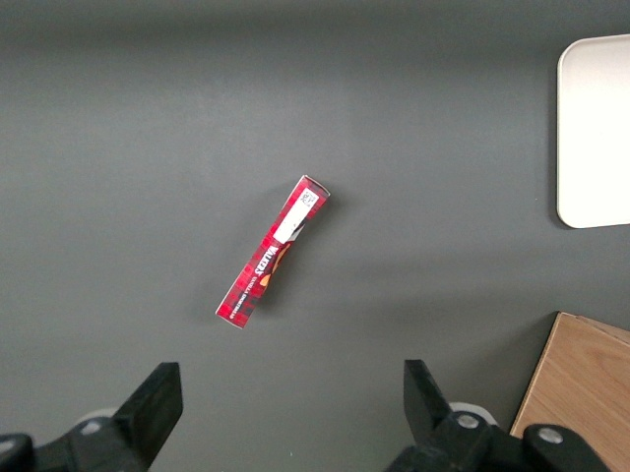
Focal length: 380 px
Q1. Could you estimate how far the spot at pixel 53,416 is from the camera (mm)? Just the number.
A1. 597

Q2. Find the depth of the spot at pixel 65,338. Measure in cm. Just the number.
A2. 57.7

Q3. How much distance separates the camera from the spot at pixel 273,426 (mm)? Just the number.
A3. 607

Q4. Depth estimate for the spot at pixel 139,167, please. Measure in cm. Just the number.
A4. 54.1

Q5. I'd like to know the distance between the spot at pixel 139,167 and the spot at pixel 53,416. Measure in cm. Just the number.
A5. 41.7

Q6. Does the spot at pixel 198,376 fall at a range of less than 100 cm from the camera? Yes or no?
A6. Yes.

